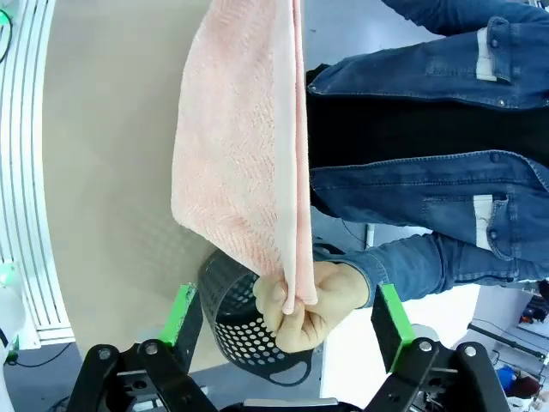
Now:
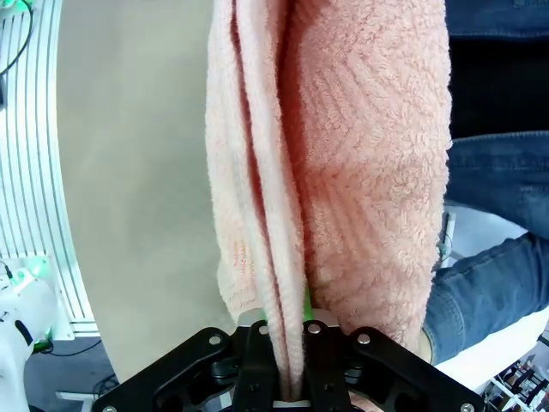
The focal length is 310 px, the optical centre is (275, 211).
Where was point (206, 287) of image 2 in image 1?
[170, 281]
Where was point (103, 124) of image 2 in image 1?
[84, 136]
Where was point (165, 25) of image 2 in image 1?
[141, 54]
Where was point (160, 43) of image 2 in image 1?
[136, 69]
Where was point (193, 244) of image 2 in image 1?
[159, 242]
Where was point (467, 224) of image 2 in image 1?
[384, 233]
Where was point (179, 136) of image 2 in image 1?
[149, 149]
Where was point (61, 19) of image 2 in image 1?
[50, 38]
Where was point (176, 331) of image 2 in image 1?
[144, 325]
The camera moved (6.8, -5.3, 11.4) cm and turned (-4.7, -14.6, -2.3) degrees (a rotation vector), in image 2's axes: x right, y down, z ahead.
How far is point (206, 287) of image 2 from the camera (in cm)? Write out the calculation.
Same point in image 1: (170, 281)
Lens distortion: too large to triangulate
Depth ≈ 56.7 cm
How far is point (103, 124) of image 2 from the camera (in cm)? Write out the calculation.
Same point in image 1: (84, 136)
Lens distortion: too large to triangulate
Depth ≈ 45.0 cm
